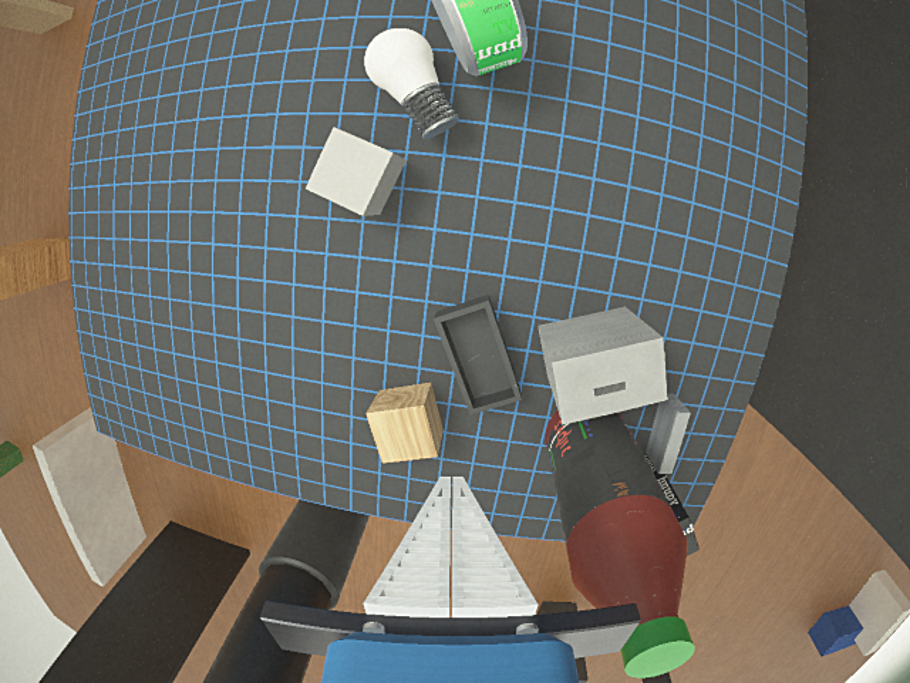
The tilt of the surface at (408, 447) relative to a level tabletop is 0°.
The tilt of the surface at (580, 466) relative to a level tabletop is 90°.
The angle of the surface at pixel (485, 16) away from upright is 53°.
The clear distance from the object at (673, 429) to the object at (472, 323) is 0.108 m.
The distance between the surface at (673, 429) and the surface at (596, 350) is 0.106 m.
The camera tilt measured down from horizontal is 71°.
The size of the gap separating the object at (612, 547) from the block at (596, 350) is 0.023 m.
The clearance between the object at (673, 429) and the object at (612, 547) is 0.023 m.
